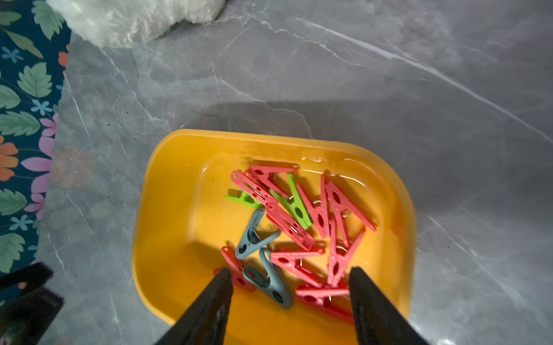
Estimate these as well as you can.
Relative to my fingers, the yellow box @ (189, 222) is on my left.
The approach-axis offset between the TCP and the yellow box is 127mm.
The straight-line distance between the gripper tips and the green pin @ (294, 206) is 100mm.
